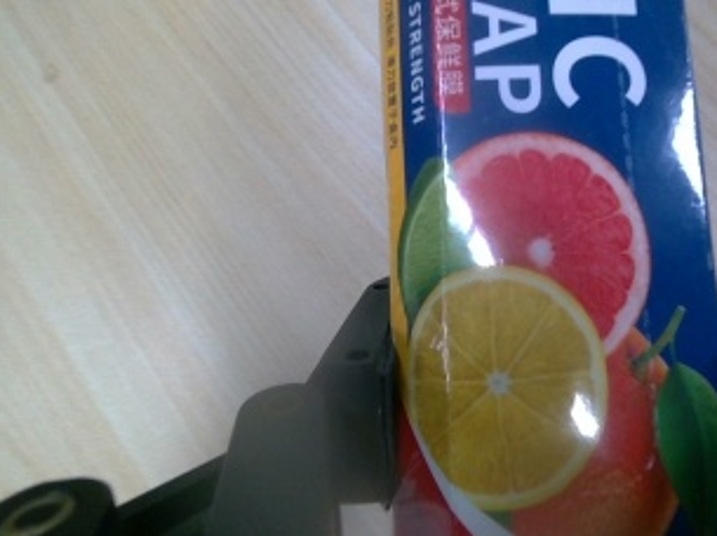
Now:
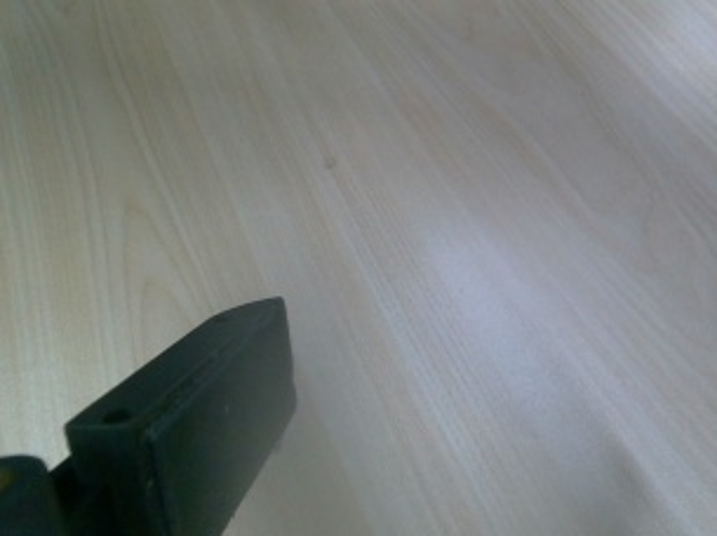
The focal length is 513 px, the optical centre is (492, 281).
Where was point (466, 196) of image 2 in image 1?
[221, 85]
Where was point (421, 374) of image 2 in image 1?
[198, 338]
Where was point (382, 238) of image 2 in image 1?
[129, 169]
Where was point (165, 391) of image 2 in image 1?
on the gripper
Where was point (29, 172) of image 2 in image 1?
out of view
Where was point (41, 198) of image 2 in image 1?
out of view
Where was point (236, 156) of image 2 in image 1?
out of view
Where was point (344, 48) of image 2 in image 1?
out of view
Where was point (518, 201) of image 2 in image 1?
[286, 77]
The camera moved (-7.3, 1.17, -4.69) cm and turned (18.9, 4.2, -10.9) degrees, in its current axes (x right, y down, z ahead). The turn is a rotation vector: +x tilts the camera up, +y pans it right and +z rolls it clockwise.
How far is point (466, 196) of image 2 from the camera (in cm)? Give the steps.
Same point in image 1: (221, 85)
Lens distortion: small
With the camera's turn undone = (221, 85) rotated by (-18.9, -4.2, 10.9) degrees = (221, 210)
Shift in x = 221 − 466 = -245 px
Pixels from centre = 221 − 492 = -271 px
Depth = (focal length × move right − pixels from centre × move ahead) / shift = (513 × (-7.3) − (-271) × (-4.69)) / (-245) = (-3744.9 − 1270.99) / (-245) = -5015.89 / (-245) = 20.5 cm
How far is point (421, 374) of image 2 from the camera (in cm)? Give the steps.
Same point in image 1: (198, 338)
Lens distortion: small
With the camera's turn undone = (198, 338) rotated by (-18.9, -4.2, 10.9) degrees = (96, 458)
Shift in x = 96 − 421 = -325 px
Pixels from centre = 96 − 492 = -396 px
Depth = (focal length × move right − pixels from centre × move ahead) / shift = (513 × (-7.3) − (-396) × (-4.69)) / (-325) = (-3744.9 − 1857.24) / (-325) = -5602.14 / (-325) = 17.2 cm
